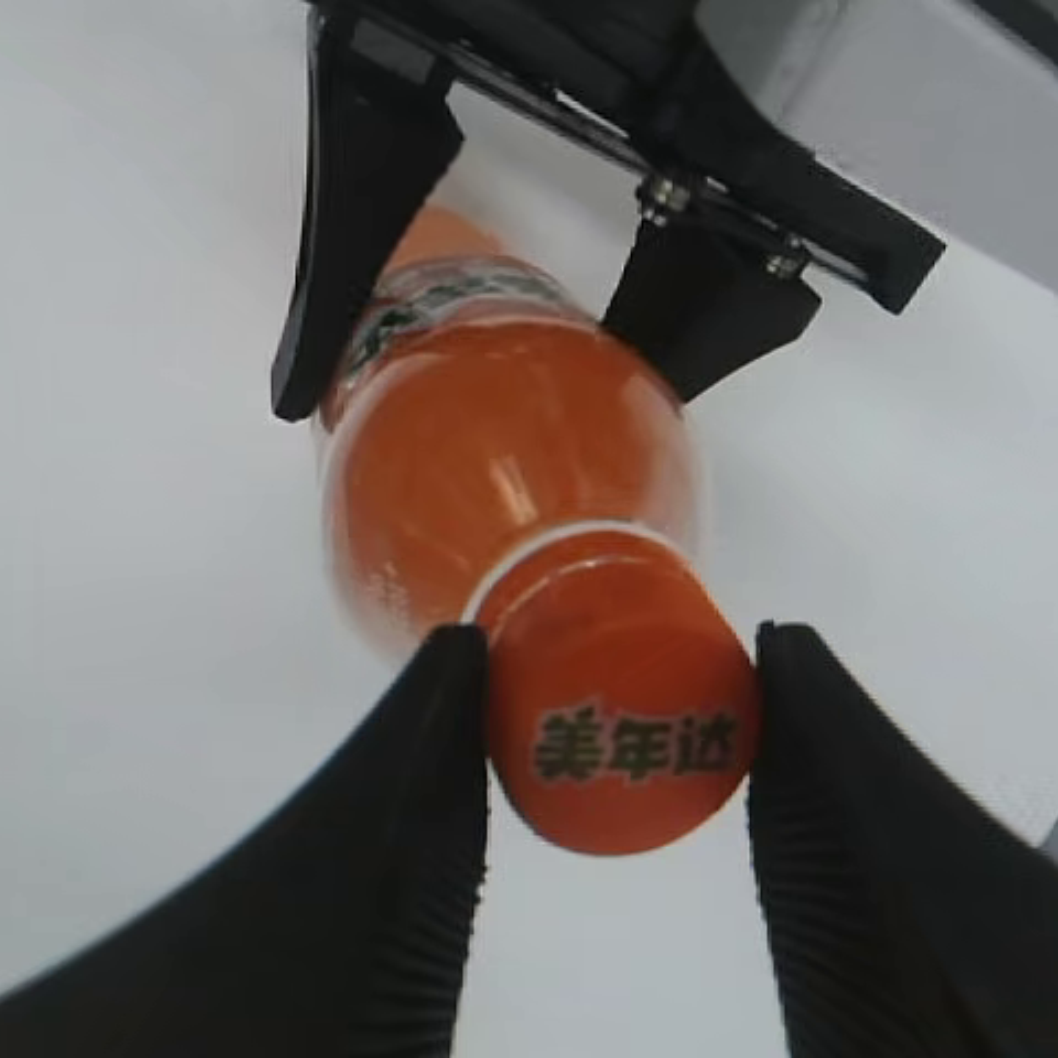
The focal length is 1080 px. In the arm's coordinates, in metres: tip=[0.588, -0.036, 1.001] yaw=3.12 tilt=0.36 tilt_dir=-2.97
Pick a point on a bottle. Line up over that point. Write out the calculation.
Bottle: at (490, 466)
Where the gripper would land: (625, 716)
Error right in the image ≈ -0.004 m
Error up in the image ≈ 0.017 m
Image right, in the arm's axes = (cos(yaw), sin(yaw)) = (cos(3.12), sin(3.12)) = (-1.000, 0.022)
Image up, in the arm's axes = (-sin(yaw), cos(yaw)) = (-0.022, -1.000)
Move = error right × image right + error up × image up = -0.004 × (-1.000, 0.022) + 0.017 × (-0.022, -1.000) = (0.004, -0.017) m
New position = tip + move = (0.588, -0.036) + (0.004, -0.017) = (0.592, -0.053) m
Length of the move = √(0.004² + (-0.017)²) = 0.017 m
Lined up already (within 0.02 m)? 0.017 < 0.02, so yes
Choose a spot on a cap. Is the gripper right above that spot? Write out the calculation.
Cap: at (620, 737)
Where the gripper would land: (625, 716)
Error right in the image ≈ -0.004 m
Error up in the image ≈ 0.004 m
Image right, in the arm's axes = (cos(yaw), sin(yaw)) = (cos(3.12), sin(3.12)) = (-1.000, 0.022)
Image up, in the arm's axes = (-sin(yaw), cos(yaw)) = (-0.022, -1.000)
Move = error right × image right + error up × image up = -0.004 × (-1.000, 0.022) + 0.004 × (-0.022, -1.000) = (0.004, -0.004) m
New position = tip + move = (0.588, -0.036) + (0.004, -0.004) = (0.592, -0.040) m
Length of the move = √(0.004² + (-0.004)²) = 0.006 m
Lined up (within 0.02 m)? 0.006 < 0.02, so yes
